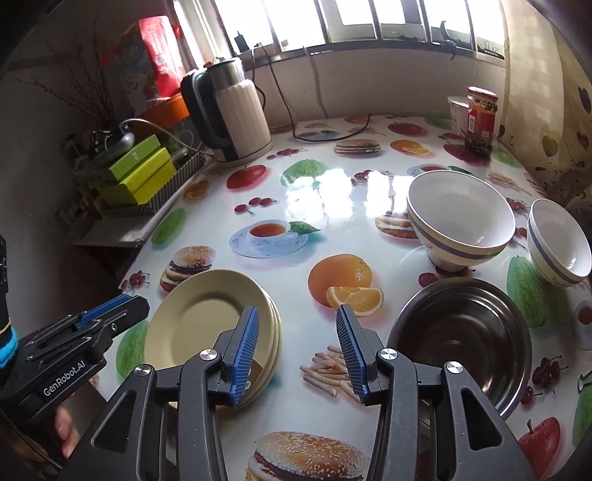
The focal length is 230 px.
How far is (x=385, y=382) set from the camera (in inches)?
2.61

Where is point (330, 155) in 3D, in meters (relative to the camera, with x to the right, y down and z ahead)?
(0.065, -0.181, 0.400)

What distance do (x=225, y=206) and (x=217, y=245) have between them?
9.0 cm

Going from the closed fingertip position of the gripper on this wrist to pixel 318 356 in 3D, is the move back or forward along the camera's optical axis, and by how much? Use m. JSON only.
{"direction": "forward", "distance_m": 0.052}

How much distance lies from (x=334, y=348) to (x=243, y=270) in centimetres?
14.1

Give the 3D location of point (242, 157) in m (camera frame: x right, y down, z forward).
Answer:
(-0.116, -0.204, 0.456)

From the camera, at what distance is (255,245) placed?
28.8 cm

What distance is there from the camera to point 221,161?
47.5 cm

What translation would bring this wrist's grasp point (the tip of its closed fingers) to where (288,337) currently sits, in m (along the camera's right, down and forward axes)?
(-0.008, 0.043, 0.071)

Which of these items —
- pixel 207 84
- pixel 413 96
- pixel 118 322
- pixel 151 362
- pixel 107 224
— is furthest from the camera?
pixel 107 224

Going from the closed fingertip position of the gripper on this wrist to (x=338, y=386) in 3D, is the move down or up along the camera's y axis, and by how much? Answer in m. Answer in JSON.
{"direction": "down", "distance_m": 0.074}

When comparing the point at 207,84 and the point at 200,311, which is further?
the point at 207,84

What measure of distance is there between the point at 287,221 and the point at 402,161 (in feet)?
0.748

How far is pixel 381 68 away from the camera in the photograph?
424 mm

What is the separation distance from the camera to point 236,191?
393 millimetres

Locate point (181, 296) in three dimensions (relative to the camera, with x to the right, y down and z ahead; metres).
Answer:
(-0.127, 0.051, 0.227)

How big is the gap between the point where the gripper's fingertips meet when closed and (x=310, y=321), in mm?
83

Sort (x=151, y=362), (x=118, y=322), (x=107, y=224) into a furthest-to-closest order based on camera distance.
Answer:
(x=107, y=224) > (x=151, y=362) > (x=118, y=322)

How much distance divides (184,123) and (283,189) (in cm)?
44.0

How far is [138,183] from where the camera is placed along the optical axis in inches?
16.61

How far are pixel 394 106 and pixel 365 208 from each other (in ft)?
1.459

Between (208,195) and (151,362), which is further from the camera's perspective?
(208,195)

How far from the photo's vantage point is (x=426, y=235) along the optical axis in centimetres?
15.7

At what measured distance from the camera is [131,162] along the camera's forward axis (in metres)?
0.414

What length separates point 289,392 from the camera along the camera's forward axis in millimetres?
166

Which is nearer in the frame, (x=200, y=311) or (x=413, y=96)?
(x=200, y=311)

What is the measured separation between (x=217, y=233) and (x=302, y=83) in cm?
50.5
